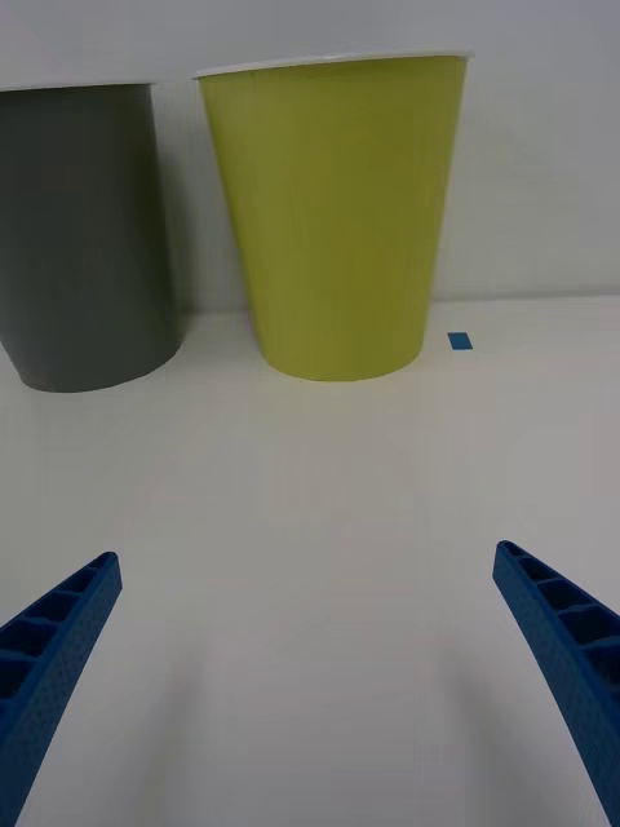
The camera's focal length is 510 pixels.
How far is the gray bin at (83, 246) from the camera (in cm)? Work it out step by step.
Actual span ≈ 23.1 cm
Opposite edges: (79, 86), (94, 390)
Apparent span = √((94 - 79)² + (390 - 86)²) = 304 px
Depth = focal length × actual span / apparent span = 510 × 23.1 / 304 = 38.8 cm
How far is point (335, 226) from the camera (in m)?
0.36
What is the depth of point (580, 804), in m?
0.17
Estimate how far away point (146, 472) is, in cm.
34.8
